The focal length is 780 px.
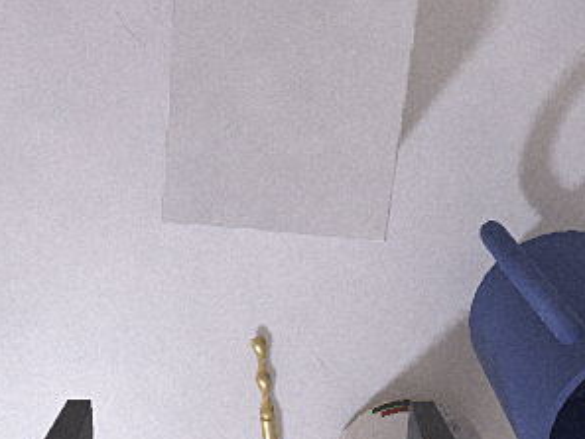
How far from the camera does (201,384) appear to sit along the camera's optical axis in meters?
0.369

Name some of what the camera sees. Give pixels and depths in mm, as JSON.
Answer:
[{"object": "box", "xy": [284, 103], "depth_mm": 260}]

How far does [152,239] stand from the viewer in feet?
1.136

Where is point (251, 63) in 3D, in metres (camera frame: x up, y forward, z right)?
(0.051, 0.256, -0.014)

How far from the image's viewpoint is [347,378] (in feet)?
1.212

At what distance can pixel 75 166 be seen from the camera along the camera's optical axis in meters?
0.335

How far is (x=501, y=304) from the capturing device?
0.327m

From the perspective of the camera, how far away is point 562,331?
0.268 m

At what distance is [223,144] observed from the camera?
264 mm

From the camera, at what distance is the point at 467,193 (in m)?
0.342
